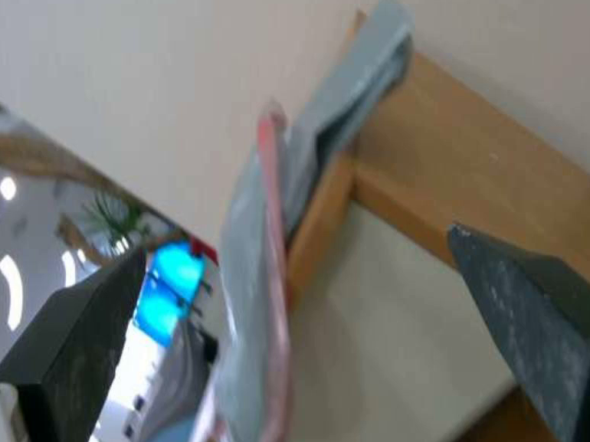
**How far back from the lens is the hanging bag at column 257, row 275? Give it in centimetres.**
24.8 cm.

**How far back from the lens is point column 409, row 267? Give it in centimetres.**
25.6 cm.

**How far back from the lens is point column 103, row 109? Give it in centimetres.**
65.2 cm.

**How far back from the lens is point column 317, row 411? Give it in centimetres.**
33.9 cm.

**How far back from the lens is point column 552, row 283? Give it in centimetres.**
9.2 cm.

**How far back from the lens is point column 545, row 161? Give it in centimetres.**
49.0 cm.

